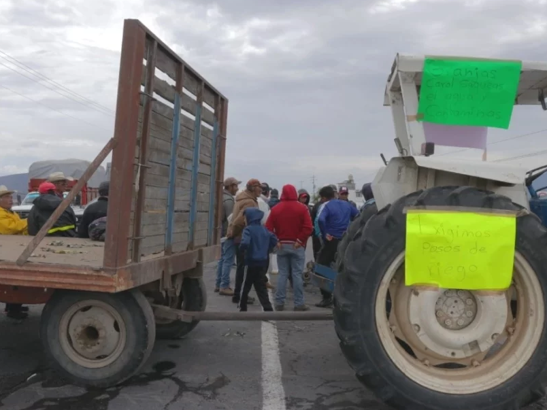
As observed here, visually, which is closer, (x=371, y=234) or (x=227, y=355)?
(x=371, y=234)

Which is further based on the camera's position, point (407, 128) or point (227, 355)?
point (227, 355)

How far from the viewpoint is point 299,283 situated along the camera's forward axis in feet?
24.3

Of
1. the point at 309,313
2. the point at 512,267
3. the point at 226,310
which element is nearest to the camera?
the point at 512,267

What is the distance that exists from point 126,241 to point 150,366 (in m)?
1.58

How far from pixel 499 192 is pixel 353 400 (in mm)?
1879

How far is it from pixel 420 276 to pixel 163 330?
3048mm

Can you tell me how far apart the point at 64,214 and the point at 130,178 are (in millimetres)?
3593

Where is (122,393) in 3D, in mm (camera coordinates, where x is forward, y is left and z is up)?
(4199, 1172, -1467)

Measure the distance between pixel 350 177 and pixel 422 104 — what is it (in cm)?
2285

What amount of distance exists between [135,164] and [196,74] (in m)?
1.50

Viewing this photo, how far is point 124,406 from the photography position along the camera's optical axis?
13.0 ft

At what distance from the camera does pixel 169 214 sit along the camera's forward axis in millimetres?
4591

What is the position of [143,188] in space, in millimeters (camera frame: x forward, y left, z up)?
(3995, 965, 126)

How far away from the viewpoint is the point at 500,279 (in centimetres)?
344

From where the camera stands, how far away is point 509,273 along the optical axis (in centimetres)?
343

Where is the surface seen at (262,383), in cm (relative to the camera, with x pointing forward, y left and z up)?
(440, 9, -147)

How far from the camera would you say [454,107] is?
149 inches

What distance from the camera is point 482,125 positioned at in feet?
12.4

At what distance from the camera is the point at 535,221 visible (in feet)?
11.3

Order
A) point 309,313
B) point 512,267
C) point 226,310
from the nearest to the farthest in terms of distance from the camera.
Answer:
point 512,267 < point 309,313 < point 226,310

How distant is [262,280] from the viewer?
6924mm

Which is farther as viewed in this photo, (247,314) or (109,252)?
(247,314)
